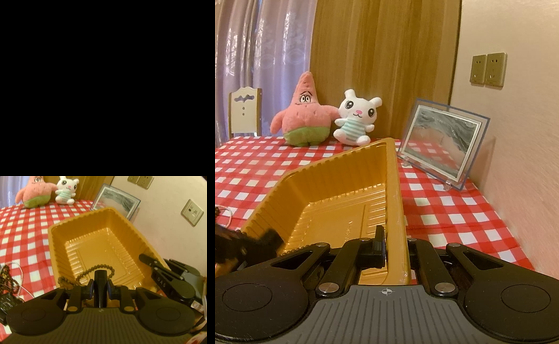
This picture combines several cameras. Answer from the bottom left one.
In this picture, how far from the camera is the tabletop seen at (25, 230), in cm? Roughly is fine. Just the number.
26
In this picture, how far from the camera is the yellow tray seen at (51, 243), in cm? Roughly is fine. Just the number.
20
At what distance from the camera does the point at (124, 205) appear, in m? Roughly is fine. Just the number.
0.42
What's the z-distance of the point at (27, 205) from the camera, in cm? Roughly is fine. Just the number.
31
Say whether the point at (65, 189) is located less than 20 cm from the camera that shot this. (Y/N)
N.
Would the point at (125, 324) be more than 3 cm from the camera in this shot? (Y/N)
Y.
